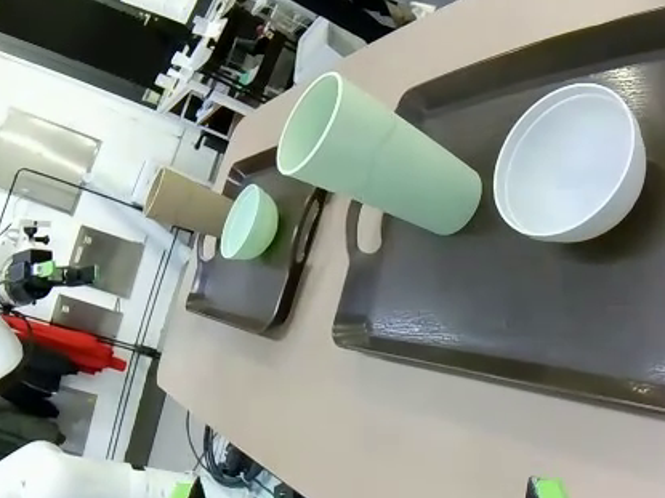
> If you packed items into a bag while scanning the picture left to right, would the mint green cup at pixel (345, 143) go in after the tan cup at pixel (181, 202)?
yes
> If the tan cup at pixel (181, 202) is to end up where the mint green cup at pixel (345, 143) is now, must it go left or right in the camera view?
right
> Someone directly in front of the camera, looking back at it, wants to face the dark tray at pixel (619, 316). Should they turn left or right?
left
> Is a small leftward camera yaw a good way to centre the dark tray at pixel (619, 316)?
no
